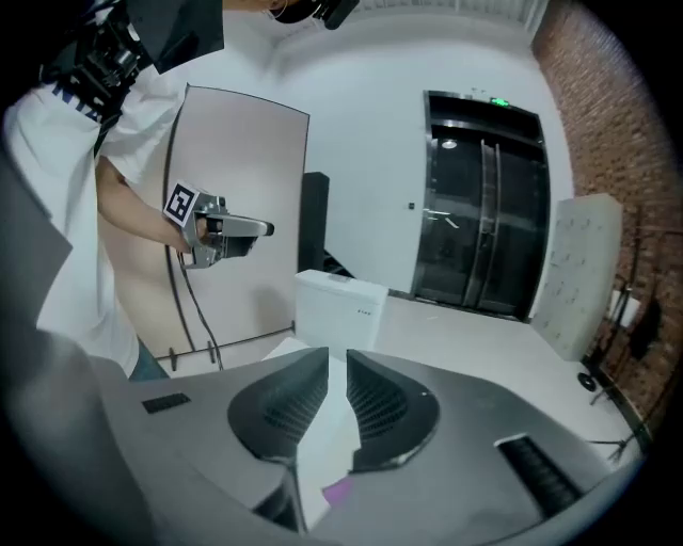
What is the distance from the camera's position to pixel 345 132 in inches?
83.83

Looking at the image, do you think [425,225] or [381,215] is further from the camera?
[381,215]

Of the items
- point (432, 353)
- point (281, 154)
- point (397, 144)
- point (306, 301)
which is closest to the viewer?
point (306, 301)

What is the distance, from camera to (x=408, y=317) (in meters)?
1.80

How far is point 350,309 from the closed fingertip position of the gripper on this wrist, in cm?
44.8

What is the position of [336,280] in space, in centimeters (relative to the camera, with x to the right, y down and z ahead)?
(0.2, 3.9, 59.8)

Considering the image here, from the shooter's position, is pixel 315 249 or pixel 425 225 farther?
pixel 425 225

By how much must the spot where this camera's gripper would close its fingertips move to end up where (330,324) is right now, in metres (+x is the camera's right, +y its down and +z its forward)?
(-0.015, 0.154, 0.489)

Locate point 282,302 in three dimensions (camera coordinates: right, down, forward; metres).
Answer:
(-0.437, 0.259, 1.259)

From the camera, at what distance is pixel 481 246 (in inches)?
70.69

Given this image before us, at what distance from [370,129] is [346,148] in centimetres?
49.0

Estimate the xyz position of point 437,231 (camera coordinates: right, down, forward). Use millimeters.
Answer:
(1441, -553, 2043)

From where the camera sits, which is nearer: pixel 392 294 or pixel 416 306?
pixel 416 306

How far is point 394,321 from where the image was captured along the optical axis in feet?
5.53

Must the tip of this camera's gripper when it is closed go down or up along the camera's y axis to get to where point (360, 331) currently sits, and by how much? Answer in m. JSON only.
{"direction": "down", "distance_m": 0.161}

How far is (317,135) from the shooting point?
231.6cm

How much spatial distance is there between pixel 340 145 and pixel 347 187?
73.8 cm

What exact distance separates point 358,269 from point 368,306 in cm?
204.2

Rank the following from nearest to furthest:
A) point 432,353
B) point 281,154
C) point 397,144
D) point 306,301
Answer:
point 306,301 → point 281,154 → point 432,353 → point 397,144

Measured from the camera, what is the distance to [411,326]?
1.60m

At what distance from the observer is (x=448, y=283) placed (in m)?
2.11

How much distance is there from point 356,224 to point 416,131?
166.3 centimetres

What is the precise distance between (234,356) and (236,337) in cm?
15.2

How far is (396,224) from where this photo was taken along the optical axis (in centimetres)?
215.4

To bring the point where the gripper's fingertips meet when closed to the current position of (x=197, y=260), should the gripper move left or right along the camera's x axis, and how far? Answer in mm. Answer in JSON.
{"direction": "left", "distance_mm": 244}

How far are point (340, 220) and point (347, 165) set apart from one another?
0.88m

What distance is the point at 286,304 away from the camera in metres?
1.29
